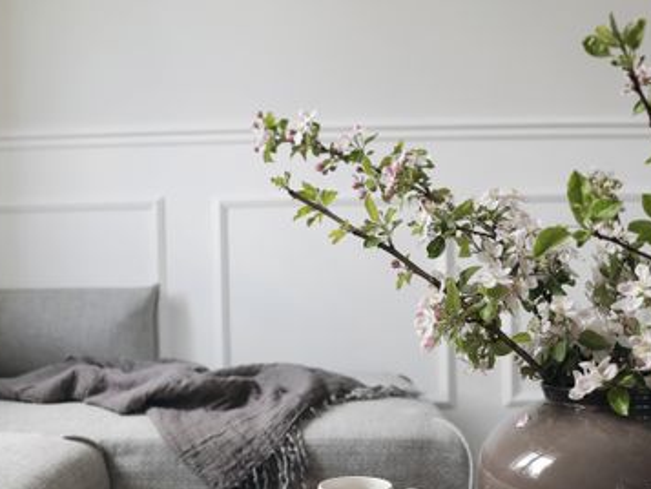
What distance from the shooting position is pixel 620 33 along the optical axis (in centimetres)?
65

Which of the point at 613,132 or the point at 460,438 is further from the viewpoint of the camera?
the point at 613,132

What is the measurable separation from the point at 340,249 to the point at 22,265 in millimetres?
1038

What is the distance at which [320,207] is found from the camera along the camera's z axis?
2.60ft

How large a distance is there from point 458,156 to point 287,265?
2.15 ft

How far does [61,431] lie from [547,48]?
6.34 ft

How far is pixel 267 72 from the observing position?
8.44 ft

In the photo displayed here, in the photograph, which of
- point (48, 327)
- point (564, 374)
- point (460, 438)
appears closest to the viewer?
point (564, 374)

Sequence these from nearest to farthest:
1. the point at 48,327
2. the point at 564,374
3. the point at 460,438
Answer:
the point at 564,374 → the point at 460,438 → the point at 48,327

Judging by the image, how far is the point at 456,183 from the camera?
2.56 m

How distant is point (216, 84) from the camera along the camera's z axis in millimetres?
2574

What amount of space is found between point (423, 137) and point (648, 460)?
2.01m

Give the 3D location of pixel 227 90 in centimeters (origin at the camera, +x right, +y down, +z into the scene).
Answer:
(-32, -50, 257)

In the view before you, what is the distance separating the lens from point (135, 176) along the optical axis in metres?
2.55

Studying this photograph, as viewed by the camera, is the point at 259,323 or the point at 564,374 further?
the point at 259,323

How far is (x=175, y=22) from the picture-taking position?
8.46 ft

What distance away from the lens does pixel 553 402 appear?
69 centimetres

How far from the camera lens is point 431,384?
250 centimetres

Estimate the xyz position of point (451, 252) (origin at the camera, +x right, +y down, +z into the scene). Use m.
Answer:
(0.39, 0.03, 2.46)

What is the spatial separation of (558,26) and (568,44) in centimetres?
7

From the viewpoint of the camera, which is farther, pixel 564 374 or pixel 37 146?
pixel 37 146

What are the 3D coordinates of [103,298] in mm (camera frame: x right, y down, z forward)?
(-659, 160, 2286)

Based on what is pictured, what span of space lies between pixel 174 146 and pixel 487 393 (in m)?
1.29
